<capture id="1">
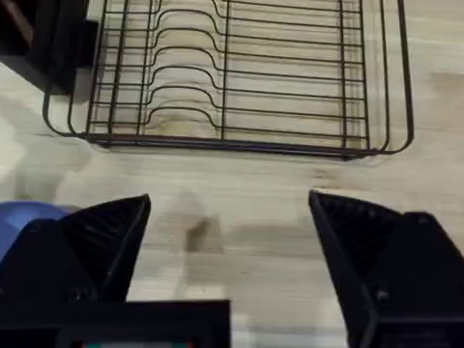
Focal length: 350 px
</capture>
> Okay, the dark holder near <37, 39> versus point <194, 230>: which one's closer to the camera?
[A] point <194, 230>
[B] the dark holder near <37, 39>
B
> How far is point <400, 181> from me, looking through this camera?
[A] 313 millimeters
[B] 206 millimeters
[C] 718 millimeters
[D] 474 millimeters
D
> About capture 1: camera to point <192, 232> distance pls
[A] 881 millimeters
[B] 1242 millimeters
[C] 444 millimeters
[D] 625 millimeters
C
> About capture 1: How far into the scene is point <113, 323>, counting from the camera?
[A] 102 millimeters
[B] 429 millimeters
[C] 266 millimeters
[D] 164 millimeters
A
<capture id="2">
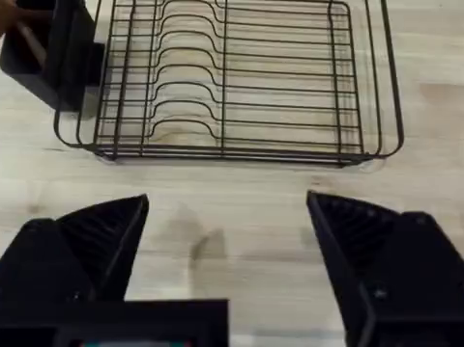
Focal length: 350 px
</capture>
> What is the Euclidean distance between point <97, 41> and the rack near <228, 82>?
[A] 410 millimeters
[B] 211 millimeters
B
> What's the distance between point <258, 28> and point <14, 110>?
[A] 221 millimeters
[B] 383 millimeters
B
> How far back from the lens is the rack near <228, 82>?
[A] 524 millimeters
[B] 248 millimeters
A
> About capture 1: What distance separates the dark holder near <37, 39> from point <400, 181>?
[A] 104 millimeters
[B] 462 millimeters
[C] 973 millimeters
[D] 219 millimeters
B
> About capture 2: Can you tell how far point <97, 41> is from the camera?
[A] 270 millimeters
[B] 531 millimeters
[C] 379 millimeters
B
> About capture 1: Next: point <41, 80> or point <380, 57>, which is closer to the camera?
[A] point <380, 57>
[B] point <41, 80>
B
